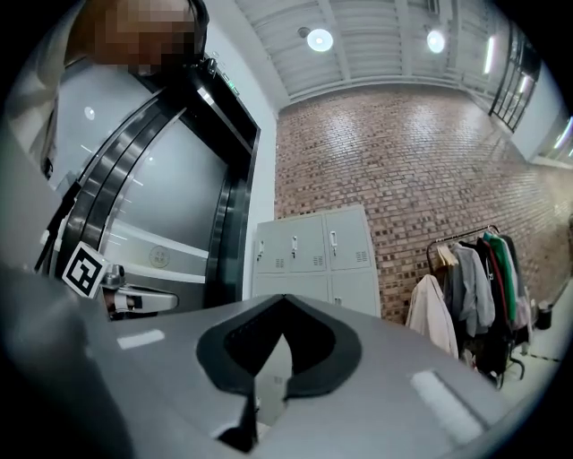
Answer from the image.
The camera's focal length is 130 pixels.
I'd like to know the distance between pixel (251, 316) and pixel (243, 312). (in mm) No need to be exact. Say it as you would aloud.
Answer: six millimetres
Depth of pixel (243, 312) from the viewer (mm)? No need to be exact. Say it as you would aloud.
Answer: seventy-one millimetres
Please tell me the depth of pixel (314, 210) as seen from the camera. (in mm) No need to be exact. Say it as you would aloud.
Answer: one thousand four hundred thirty-two millimetres
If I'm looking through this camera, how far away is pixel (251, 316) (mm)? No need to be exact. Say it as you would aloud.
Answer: sixty-nine millimetres
